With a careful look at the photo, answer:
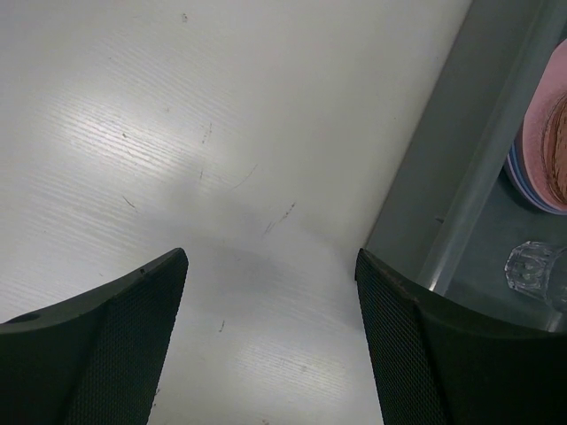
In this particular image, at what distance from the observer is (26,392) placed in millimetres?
61

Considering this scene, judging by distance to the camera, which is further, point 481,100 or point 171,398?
point 171,398

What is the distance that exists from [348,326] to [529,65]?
0.926 ft

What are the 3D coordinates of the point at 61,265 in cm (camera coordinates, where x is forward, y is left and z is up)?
(29.6, 19.0, -4.2)

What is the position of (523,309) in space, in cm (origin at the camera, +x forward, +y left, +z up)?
(44.2, -30.8, -12.0)

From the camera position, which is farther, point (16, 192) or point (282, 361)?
point (282, 361)

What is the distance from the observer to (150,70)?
0.983 ft

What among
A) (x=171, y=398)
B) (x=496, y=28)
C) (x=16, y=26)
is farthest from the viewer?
(x=171, y=398)

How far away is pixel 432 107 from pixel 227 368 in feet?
1.11

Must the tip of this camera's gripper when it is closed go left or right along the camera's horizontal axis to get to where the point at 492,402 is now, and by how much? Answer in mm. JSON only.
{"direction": "right", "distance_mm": 41}

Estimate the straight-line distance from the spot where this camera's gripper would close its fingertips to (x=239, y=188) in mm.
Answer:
190

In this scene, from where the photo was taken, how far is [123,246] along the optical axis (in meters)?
0.31

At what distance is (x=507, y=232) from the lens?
1.383ft

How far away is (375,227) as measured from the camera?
37.0 centimetres

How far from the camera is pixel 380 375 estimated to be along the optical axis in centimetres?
11.4

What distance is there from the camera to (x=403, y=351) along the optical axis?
0.296 feet

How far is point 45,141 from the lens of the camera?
0.930ft

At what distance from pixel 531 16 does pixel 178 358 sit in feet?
1.34

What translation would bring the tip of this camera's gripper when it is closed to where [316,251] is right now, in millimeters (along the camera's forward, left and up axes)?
(210, -40, -20)

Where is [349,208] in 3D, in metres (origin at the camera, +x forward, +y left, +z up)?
(0.364, -0.069, 0.008)

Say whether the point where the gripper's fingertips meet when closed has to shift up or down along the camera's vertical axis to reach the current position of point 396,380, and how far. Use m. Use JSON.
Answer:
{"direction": "down", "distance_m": 0.029}

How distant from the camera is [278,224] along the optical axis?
0.34 metres

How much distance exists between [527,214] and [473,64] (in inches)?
8.69

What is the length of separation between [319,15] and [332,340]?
0.33 metres

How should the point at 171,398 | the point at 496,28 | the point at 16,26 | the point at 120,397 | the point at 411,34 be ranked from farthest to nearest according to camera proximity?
the point at 411,34 → the point at 171,398 → the point at 496,28 → the point at 16,26 → the point at 120,397

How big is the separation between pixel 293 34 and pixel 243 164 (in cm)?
13.3

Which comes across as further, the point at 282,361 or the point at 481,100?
the point at 282,361
